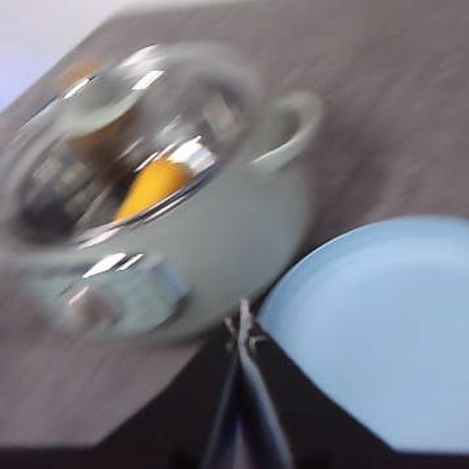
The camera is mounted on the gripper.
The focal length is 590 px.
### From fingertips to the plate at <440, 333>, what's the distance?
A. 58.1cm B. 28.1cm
B

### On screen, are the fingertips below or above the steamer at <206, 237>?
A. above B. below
B

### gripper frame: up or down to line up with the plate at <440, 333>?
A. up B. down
B

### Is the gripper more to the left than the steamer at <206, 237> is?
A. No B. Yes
A

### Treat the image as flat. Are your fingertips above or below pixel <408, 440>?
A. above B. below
A

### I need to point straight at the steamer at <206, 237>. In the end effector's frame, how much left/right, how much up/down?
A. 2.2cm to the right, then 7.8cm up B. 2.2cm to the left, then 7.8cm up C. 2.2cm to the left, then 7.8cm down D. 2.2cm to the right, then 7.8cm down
C

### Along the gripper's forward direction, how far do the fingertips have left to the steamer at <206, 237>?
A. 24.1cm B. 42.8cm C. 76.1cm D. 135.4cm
A

